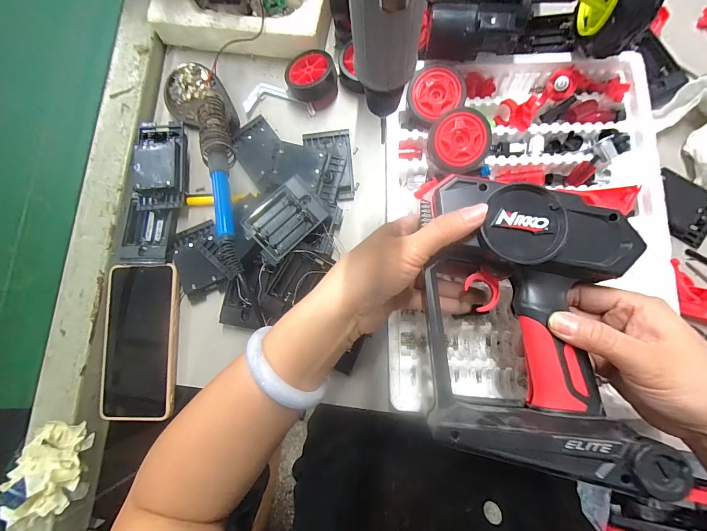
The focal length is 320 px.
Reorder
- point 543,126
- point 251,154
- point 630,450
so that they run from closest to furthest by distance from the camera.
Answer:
point 630,450 < point 543,126 < point 251,154

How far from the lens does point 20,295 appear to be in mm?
374

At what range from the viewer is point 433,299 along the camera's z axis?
234 mm

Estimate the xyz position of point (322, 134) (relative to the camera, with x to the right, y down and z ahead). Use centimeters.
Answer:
(-3.6, -15.2, 37.5)

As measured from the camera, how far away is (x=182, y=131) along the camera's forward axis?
0.37 meters

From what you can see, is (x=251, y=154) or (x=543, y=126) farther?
(x=251, y=154)

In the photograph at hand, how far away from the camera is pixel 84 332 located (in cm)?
34.6

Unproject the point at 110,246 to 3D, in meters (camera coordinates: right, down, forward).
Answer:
(-0.270, -0.021, 0.357)

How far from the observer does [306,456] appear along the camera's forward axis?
16.93 inches

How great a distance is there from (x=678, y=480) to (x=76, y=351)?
0.50 m

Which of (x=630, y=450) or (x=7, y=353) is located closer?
(x=630, y=450)

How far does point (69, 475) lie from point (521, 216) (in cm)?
46.6

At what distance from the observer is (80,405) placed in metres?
0.34

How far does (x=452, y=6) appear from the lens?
11.18 inches

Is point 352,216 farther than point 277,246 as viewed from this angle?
Yes

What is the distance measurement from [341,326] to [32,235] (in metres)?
0.41

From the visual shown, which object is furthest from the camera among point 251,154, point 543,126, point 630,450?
point 251,154

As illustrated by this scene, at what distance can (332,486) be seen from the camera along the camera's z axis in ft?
1.14

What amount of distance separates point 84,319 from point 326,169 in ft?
1.02

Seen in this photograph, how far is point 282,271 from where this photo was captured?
13.01 inches

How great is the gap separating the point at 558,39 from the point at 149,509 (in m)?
0.59

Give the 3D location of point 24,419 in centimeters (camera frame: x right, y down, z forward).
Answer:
(-34.7, 16.3, 34.0)

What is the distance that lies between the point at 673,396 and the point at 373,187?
0.29m
